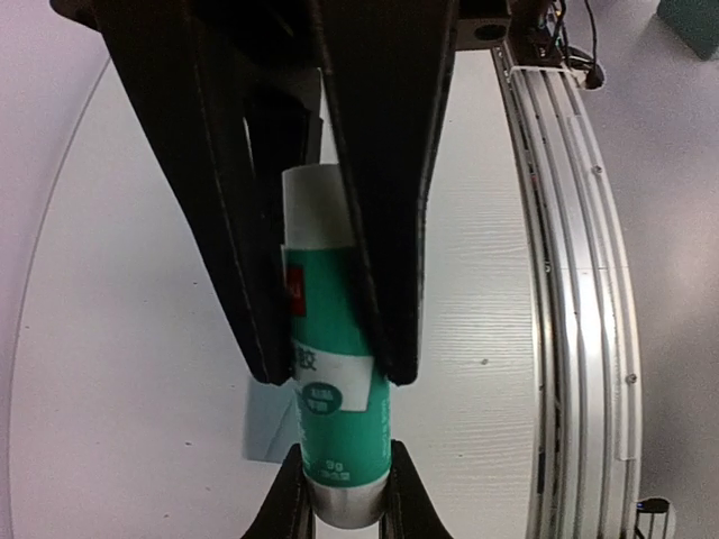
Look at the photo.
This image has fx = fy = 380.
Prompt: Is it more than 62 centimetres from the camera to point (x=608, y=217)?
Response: No

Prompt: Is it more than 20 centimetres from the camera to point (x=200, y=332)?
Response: Yes

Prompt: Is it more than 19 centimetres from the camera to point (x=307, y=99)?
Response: No

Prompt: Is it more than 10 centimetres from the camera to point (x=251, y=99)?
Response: No

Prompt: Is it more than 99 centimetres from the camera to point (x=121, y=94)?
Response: No

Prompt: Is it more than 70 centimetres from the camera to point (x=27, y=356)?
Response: No

